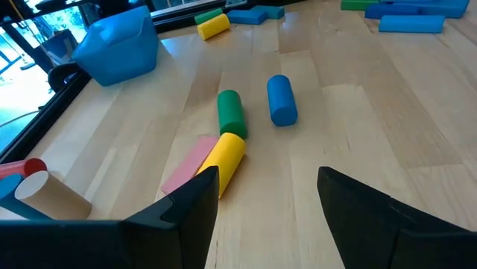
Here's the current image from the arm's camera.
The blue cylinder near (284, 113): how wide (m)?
0.028
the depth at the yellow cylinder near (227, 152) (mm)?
234
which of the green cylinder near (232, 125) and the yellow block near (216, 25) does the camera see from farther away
yellow block
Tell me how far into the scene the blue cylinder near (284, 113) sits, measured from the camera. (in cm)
25.9
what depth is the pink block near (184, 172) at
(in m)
0.244
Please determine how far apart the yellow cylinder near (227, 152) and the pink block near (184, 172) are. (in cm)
5.0
